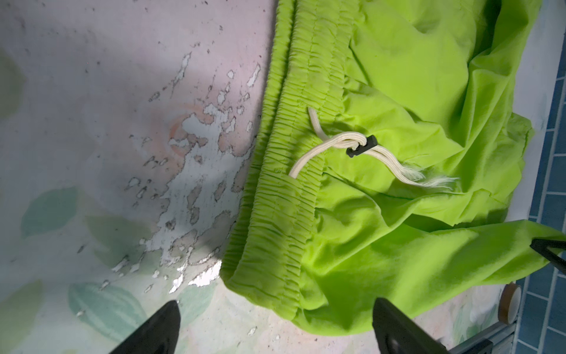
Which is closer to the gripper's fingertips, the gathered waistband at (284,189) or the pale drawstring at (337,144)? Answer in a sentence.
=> If you compare the gathered waistband at (284,189) and the pale drawstring at (337,144), the one nearest the gripper jaws is the gathered waistband.
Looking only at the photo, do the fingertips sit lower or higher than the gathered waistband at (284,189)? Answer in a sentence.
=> In the photo, the fingertips appear lower than the gathered waistband at (284,189).
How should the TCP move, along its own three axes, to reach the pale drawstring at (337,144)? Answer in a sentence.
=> In the tool frame, the offset from the fingertips to the pale drawstring at (337,144) is 4.6 cm to the right, 5.3 cm up and 7.9 cm forward.
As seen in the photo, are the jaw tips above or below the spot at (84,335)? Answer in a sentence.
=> The jaw tips appear above the spot at (84,335) in the photo.
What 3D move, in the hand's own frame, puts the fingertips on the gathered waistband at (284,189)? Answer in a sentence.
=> Measured from the fingertips in the gripper's frame, the gathered waistband at (284,189) lies 0.7 cm to the right, 3.1 cm up and 5.5 cm forward.
